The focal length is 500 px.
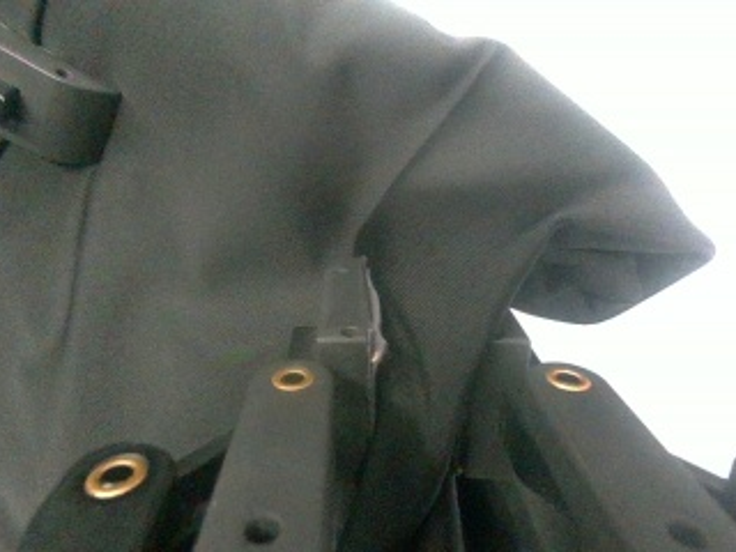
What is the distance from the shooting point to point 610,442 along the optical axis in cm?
5.8

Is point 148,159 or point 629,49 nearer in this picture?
point 148,159

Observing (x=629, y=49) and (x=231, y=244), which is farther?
(x=629, y=49)

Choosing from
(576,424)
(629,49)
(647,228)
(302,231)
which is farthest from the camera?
(629,49)

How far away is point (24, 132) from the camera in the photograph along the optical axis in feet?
0.414

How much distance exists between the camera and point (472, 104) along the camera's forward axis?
10.9cm

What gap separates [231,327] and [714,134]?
0.749ft

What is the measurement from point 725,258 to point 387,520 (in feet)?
0.591

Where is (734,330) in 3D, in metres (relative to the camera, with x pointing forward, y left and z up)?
(0.179, -0.129, -0.019)

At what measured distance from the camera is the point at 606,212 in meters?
0.097

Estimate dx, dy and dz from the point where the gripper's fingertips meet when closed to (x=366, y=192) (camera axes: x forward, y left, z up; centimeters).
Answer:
(0.3, 0.5, 2.6)

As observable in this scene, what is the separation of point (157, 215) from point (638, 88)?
0.758 ft

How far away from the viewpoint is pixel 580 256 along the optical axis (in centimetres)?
10.3

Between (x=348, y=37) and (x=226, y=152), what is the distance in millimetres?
44

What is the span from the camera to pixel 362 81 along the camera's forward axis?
0.119m

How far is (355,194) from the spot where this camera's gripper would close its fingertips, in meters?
0.027

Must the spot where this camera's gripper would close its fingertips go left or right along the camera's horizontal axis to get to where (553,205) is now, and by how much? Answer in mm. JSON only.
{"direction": "right", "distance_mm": 31}

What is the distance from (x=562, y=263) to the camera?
104 millimetres

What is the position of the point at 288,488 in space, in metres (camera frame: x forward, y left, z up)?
(0.051, 0.008, -0.022)

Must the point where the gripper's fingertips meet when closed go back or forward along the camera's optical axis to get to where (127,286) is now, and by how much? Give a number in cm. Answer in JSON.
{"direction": "forward", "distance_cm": 2.7}

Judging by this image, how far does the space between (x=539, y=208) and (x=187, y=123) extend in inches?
3.94

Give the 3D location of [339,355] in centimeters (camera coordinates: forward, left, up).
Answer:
(7.5, 0.4, -1.2)

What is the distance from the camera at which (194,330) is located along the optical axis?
5.11 inches

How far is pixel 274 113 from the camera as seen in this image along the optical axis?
0.129 metres

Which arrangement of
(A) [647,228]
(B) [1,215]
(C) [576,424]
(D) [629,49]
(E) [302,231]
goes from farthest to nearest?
(D) [629,49], (B) [1,215], (E) [302,231], (A) [647,228], (C) [576,424]

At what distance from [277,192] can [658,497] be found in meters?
0.104

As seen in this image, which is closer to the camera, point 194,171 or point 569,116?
point 569,116
